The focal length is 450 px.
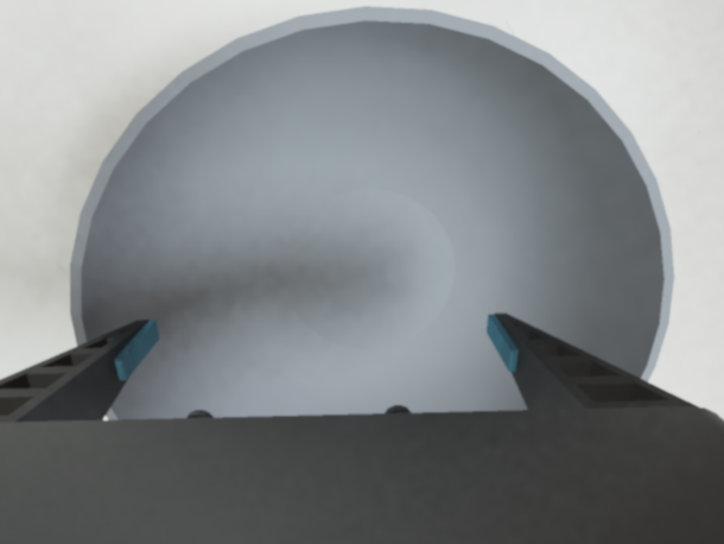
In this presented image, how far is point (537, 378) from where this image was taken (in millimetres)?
109

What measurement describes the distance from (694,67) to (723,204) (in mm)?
59

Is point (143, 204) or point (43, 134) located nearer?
point (143, 204)

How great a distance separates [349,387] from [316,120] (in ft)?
0.38

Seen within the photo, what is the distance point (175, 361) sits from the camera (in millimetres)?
168

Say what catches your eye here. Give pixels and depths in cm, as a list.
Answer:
- bowl [368,222]: 18.1 cm

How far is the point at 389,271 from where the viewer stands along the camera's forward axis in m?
0.19

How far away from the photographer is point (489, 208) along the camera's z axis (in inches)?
6.88

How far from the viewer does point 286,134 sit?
154mm

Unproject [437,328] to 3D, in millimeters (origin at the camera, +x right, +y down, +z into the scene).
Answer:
(33, 25, 199)

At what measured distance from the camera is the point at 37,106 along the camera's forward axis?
0.542 ft

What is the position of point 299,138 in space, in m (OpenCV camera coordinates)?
(-0.022, -0.047, 0.158)

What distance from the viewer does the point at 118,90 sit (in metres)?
0.16

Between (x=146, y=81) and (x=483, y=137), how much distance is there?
0.401ft

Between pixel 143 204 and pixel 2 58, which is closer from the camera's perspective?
pixel 143 204

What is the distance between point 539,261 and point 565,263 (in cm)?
1.0

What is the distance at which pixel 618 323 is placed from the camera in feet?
0.50
